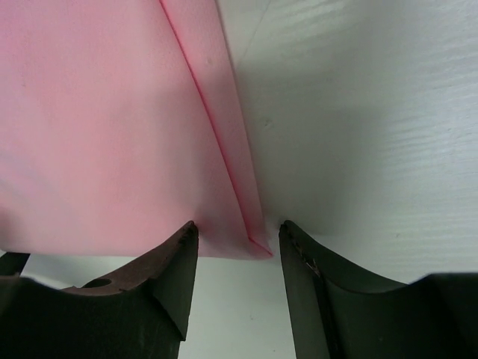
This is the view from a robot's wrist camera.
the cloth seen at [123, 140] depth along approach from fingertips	2.9 cm
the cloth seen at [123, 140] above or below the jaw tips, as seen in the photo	above
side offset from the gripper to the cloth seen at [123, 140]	left: 5.6 cm
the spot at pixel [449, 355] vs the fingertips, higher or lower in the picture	lower
